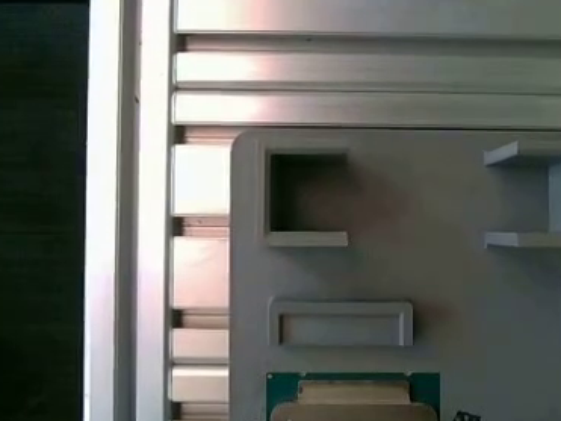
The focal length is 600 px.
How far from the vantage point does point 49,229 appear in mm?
1101

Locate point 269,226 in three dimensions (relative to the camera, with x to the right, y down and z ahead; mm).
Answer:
(-4, 6, 221)

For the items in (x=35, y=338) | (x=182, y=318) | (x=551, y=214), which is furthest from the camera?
(x=35, y=338)

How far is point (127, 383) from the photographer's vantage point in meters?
0.266

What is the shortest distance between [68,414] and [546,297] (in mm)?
1023

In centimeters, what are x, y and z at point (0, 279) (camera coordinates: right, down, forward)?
(-50.2, 12.4, 110.4)

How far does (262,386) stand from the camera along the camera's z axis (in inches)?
9.95

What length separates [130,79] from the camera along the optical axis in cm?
26.6

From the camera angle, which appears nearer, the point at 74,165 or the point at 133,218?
the point at 133,218

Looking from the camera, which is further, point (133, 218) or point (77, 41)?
point (77, 41)

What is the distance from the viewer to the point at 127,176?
0.869ft

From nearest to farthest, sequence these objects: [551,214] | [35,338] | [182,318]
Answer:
[551,214]
[182,318]
[35,338]

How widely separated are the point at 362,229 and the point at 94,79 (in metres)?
0.132

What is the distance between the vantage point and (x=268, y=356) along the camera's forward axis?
0.826 feet

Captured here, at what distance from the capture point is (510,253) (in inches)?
9.76

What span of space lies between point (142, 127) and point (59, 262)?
908 millimetres

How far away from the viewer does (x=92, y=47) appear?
0.264 metres

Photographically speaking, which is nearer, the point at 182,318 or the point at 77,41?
the point at 182,318

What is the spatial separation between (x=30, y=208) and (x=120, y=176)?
923 millimetres

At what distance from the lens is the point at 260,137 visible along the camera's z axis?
0.254 m

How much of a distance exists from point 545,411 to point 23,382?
1045 mm

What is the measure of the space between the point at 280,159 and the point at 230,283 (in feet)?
0.191

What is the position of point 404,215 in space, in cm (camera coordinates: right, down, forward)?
(5.2, 0.2, 25.0)
